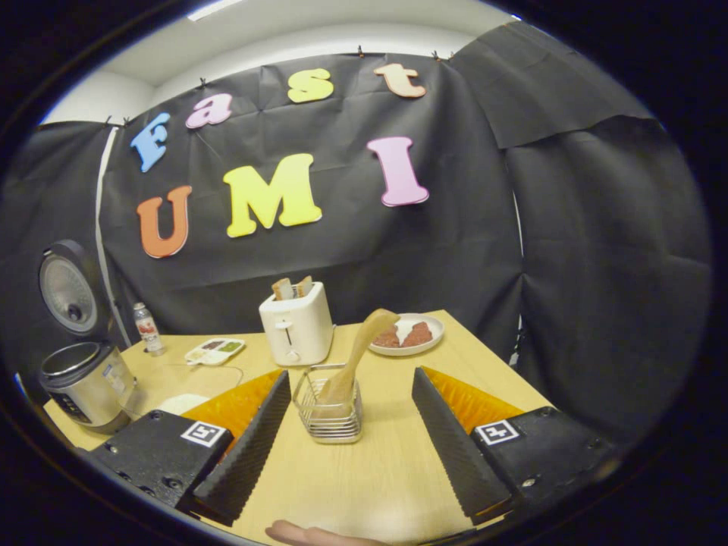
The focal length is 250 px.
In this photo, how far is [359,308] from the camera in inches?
32.50

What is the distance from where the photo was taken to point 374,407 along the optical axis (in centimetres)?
33.8

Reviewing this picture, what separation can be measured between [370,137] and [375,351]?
808mm

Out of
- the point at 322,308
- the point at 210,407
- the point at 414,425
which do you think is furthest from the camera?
the point at 322,308

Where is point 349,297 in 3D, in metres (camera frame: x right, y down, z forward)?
(-0.047, 0.095, 0.819)

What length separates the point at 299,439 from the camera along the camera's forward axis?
267mm

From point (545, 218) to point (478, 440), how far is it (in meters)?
0.91

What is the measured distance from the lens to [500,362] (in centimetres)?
39.9

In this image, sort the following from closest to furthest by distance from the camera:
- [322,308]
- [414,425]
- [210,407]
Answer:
[210,407]
[414,425]
[322,308]

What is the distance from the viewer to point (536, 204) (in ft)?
2.26

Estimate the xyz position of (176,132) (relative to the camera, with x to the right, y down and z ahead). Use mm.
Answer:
(-847, -755, 674)

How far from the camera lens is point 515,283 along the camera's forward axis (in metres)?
0.83

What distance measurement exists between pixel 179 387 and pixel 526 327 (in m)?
1.21

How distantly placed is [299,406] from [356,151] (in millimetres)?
869

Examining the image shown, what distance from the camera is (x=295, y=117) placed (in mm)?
758

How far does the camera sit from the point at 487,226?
31.49 inches

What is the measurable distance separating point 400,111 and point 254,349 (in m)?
1.09

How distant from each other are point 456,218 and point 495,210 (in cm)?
17.4

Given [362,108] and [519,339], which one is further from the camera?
[519,339]

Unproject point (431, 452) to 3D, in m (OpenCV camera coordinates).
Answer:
(0.093, 0.258, 0.220)

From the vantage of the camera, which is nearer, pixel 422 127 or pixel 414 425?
pixel 414 425

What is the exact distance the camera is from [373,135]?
771 mm

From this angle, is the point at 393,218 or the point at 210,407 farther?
the point at 393,218
